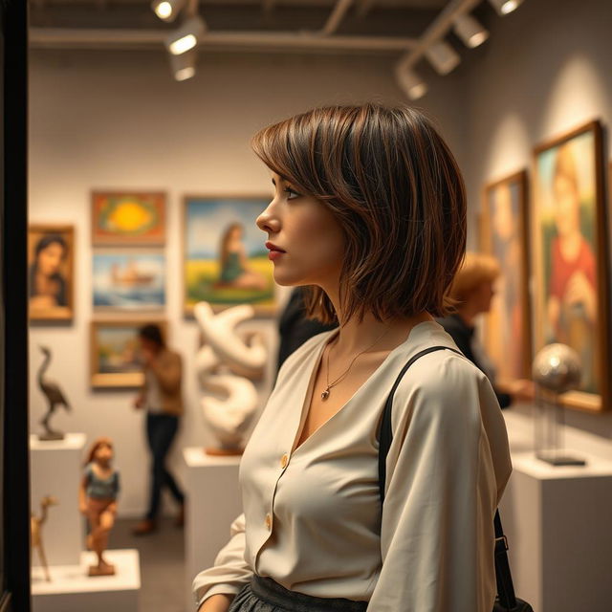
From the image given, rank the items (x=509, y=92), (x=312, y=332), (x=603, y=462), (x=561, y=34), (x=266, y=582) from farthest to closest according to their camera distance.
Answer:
(x=509, y=92) → (x=561, y=34) → (x=603, y=462) → (x=312, y=332) → (x=266, y=582)

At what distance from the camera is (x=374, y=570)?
137 centimetres

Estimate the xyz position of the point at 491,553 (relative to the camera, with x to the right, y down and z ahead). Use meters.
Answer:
(0.28, 0.37, 1.31)

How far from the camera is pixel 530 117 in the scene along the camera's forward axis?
20.4 feet

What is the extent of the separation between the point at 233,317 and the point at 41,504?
141 centimetres

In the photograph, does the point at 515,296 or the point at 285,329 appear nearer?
the point at 285,329

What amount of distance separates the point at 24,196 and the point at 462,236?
1.76 m

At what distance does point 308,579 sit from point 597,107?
172 inches

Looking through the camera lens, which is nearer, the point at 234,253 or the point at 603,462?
the point at 603,462

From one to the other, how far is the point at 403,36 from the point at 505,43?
1.20 m

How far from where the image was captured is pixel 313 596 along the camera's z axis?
1.41 m

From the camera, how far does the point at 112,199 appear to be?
7707 mm

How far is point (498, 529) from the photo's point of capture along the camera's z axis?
146 cm

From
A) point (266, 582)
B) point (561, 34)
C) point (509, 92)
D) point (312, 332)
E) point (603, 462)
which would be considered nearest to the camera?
point (266, 582)

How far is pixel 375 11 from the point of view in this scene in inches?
304

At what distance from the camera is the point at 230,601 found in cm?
162

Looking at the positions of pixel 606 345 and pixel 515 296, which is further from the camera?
pixel 515 296

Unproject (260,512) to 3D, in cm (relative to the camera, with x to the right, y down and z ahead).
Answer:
(-8, 35, 149)

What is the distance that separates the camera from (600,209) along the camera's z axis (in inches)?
194

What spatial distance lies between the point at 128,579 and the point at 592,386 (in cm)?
277

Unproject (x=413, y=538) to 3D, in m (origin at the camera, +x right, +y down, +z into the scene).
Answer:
(0.16, 0.34, 1.27)

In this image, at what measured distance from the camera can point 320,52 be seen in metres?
7.85

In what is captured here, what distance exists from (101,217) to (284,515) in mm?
6613
